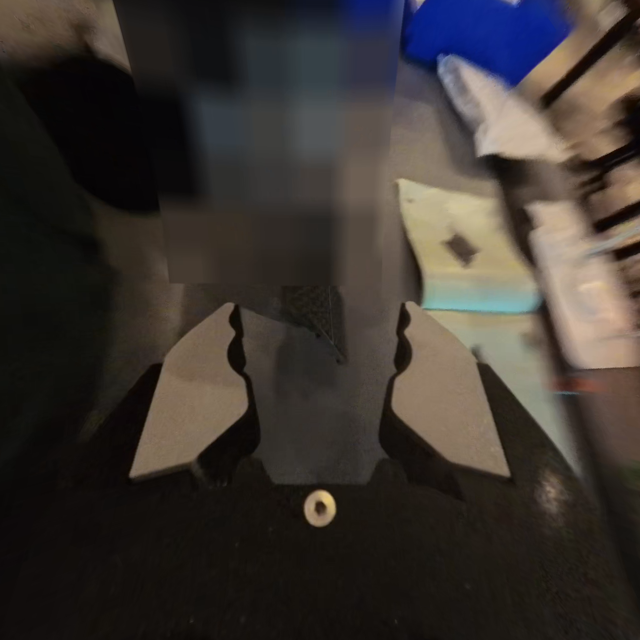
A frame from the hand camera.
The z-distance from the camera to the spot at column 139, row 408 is 2.9 in.
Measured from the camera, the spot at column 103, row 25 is 12.0 in away.
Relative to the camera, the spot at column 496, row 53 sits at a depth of 18.9 in.
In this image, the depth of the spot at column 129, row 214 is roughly 9.9 in.
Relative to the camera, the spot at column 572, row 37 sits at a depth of 113.5 in.
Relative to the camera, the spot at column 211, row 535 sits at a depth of 1.8 in.
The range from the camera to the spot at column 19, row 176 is 6.2 in.
